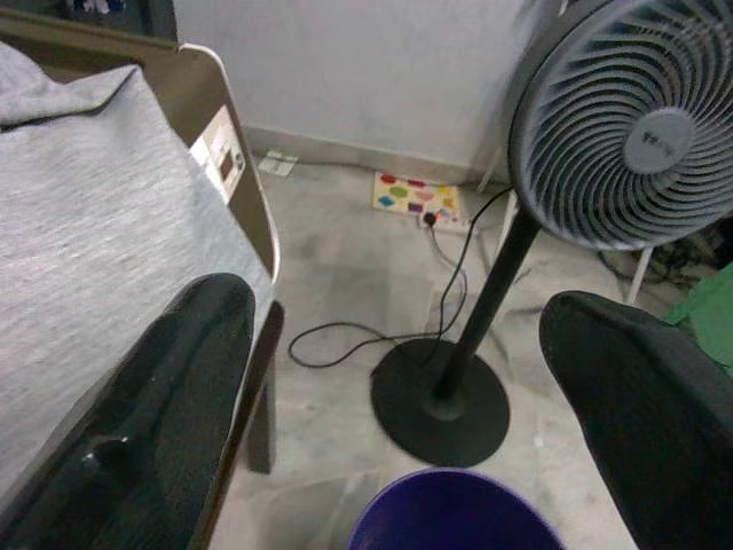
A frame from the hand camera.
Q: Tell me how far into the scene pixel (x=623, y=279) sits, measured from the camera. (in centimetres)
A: 135.9 cm
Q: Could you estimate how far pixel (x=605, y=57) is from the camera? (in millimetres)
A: 400 mm
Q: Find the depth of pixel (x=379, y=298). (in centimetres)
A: 113.8 cm
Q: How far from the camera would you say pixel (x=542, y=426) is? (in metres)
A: 0.981 m
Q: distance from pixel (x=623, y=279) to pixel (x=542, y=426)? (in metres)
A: 0.617 m
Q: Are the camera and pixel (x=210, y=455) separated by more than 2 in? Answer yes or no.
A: Yes
